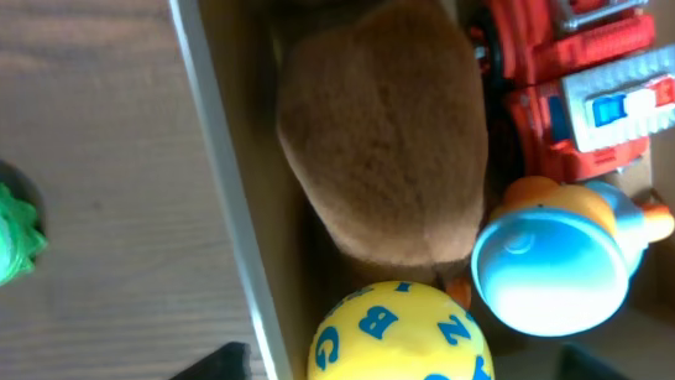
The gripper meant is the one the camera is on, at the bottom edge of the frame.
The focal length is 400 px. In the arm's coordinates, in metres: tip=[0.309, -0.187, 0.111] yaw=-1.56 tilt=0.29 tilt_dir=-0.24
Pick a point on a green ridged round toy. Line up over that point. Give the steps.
Green ridged round toy: pixel (19, 240)
Where the gripper would land: (385, 315)
Gap right in the picture ≈ -0.170 m
Gap up in the picture ≈ 0.007 m
Picture right, in the arm's axes = (cos(yaw), sin(yaw)) = (cos(-1.56), sin(-1.56)) = (0.011, -1.000)
Picture up, in the arm's axes = (-sin(yaw), cos(yaw)) = (1.000, 0.011)
Move = gap right × picture right + gap up × picture up = -0.170 × (0.011, -1.000) + 0.007 × (1.000, 0.011) = (0.005, 0.170) m
Target = tip + move = (0.309, -0.187) + (0.005, 0.170) = (0.314, -0.017) m
Distance to move = √(0.005² + 0.170²) = 0.170 m
Lined up to begin with (within 0.02 m)? 0.170 ≥ 0.02, so no
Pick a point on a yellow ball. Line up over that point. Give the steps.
Yellow ball: pixel (401, 365)
Where the gripper would land: (385, 315)
Gap right in the picture ≈ 0.005 m
Gap up in the picture ≈ -0.011 m
Picture right, in the arm's axes = (cos(yaw), sin(yaw)) = (cos(-1.56), sin(-1.56)) = (0.011, -1.000)
Picture up, in the arm's axes = (-sin(yaw), cos(yaw)) = (1.000, 0.011)
Move = gap right × picture right + gap up × picture up = 0.005 × (0.011, -1.000) + (-0.011) × (1.000, 0.011) = (-0.011, -0.005) m
Target = tip + move = (0.309, -0.187) + (-0.011, -0.005) = (0.298, -0.192) m
Distance to move = √((-0.011)² + (-0.005)²) = 0.012 m
Lined up to begin with (within 0.02 m)? 0.012 < 0.02, so yes
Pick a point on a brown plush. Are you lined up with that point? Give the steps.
Brown plush: pixel (385, 138)
Where the gripper would land: (385, 315)
Gap right in the picture ≈ 0.001 m
Gap up in the picture ≈ 0.054 m
Picture right, in the arm's axes = (cos(yaw), sin(yaw)) = (cos(-1.56), sin(-1.56)) = (0.011, -1.000)
Picture up, in the arm's axes = (-sin(yaw), cos(yaw)) = (1.000, 0.011)
Move = gap right × picture right + gap up × picture up = 0.001 × (0.011, -1.000) + 0.054 × (1.000, 0.011) = (0.054, 0.000) m
Target = tip + move = (0.309, -0.187) + (0.054, 0.000) = (0.363, -0.187) m
Distance to move = √(0.054² + 0.000²) = 0.054 m
Lined up (within 0.02 m)? 0.054 ≥ 0.02, so no
